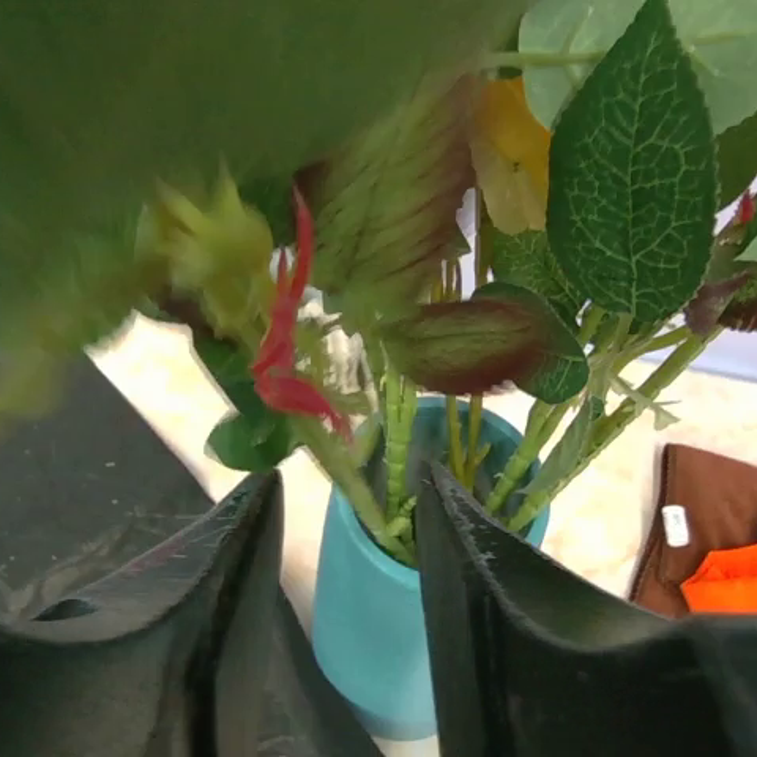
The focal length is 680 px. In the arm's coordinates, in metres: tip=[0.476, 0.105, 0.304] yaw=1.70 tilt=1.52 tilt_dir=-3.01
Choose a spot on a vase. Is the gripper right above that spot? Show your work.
Vase: at (369, 637)
Where the gripper would land: (339, 715)
Error right in the picture ≈ 0.010 m
Error up in the picture ≈ 0.007 m
Picture right, in the arm's axes = (cos(yaw), sin(yaw)) = (cos(1.70), sin(1.70)) = (-0.129, 0.992)
Picture up, in the arm's axes = (-sin(yaw), cos(yaw)) = (-0.992, -0.129)
Move = error right * picture right + error up * picture up = 0.010 * (-0.129, 0.992) + 0.007 * (-0.992, -0.129) = (-0.008, 0.009) m
Target = tip + move = (0.476, 0.105) + (-0.008, 0.009) = (0.468, 0.114) m
Length of the move = sqrt((-0.008)^2 + 0.009^2) = 0.012 m
Lined up (within 0.02 m)? 0.012 < 0.02, so yes
